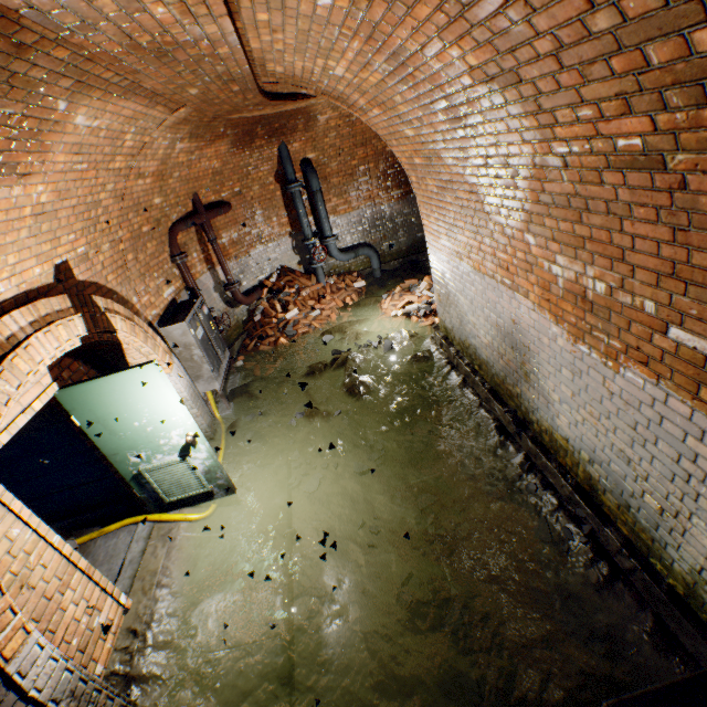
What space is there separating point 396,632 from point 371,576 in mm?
572

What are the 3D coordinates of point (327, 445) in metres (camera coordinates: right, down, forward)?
(-0.40, 1.42, 5.44)

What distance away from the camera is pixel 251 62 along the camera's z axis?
3432 millimetres

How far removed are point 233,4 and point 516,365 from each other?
3855 millimetres

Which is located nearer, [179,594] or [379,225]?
[179,594]

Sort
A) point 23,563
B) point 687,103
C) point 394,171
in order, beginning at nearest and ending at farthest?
point 687,103, point 23,563, point 394,171

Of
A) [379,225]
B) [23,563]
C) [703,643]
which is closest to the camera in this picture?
[703,643]

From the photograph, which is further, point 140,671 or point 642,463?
point 140,671

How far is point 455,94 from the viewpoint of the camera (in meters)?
2.44

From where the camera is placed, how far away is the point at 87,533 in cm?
471

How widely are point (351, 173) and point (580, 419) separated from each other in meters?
8.29

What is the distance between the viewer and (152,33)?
1.96 metres

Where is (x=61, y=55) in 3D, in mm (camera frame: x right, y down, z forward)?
(-1724, -1757, 2086)

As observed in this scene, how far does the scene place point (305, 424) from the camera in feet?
18.6

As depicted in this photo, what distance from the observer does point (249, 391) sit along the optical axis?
6742 millimetres

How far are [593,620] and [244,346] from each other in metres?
7.37

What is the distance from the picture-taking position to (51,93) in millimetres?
2336

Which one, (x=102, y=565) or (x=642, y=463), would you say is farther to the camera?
(x=102, y=565)

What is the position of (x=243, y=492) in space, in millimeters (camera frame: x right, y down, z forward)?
(-1563, 1972, 5027)

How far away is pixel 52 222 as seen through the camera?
3309mm

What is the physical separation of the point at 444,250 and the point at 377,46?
9.50 ft

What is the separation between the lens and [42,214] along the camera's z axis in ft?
10.3

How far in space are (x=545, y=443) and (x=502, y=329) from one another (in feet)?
4.35
